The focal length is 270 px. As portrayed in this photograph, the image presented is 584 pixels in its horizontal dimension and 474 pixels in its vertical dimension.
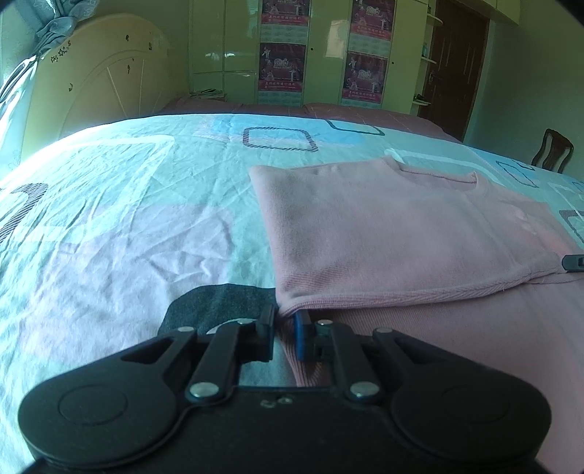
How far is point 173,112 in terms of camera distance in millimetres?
1308

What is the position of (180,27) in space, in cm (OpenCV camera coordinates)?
(-80.1, -166.5, 142.8)

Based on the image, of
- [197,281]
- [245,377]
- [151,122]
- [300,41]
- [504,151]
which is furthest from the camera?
[504,151]

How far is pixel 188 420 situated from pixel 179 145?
0.35 metres

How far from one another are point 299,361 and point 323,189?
17.7 centimetres

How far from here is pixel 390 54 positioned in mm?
1823

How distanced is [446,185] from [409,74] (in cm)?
241.3

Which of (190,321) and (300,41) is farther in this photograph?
(300,41)

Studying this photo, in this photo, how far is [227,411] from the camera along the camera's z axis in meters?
0.05

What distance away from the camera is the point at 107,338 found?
11.9cm

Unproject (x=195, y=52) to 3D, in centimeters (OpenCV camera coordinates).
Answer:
(-76.0, -162.9, 173.6)

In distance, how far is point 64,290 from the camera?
0.440 feet

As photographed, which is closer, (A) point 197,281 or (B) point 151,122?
(A) point 197,281

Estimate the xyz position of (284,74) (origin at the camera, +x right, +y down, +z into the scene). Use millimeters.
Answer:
(-23, -1455, 1955)

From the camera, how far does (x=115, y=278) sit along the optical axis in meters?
0.15

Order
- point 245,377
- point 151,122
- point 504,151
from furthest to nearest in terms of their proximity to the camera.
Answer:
point 504,151 > point 151,122 > point 245,377

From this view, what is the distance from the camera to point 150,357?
0.08 meters

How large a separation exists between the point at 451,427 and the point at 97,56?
3.842 feet

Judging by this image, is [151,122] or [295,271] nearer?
[295,271]

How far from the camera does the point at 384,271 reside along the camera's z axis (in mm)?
176

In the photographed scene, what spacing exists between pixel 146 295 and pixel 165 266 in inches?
1.01

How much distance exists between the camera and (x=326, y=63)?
1.90 metres

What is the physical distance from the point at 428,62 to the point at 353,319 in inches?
127.36
